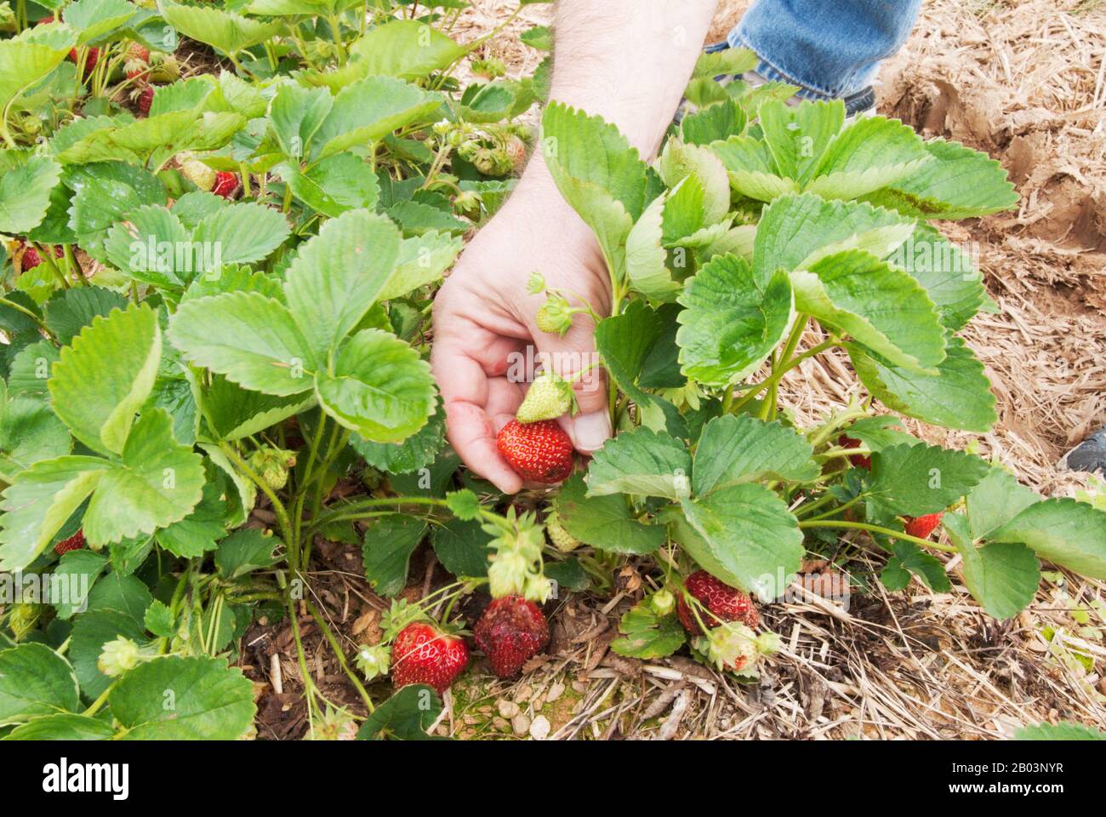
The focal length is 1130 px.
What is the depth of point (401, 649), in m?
0.48
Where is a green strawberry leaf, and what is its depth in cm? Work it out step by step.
Pixel: (950, 185)
Edges: (867, 197), (1009, 180)
Span in pixels = sqrt((1009 - 867)^2 + (197 - 180)^2) = 143 px
Physical span ≈ 5.6 cm
Depth = focal length * physical span / span in pixels = 1130 * 5.6 / 143 = 44.3 cm
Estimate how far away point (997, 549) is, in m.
0.48
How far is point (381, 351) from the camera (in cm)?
38.7
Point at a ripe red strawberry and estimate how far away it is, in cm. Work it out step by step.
Pixel: (715, 603)
Edges: (677, 597), (759, 615)
Span in pixels = sqrt((759 - 677)^2 + (615 - 597)^2) = 84 px
Physical span ≈ 3.5 cm
Depth = focal length * physical span / span in pixels = 1130 * 3.5 / 84 = 47.1 cm
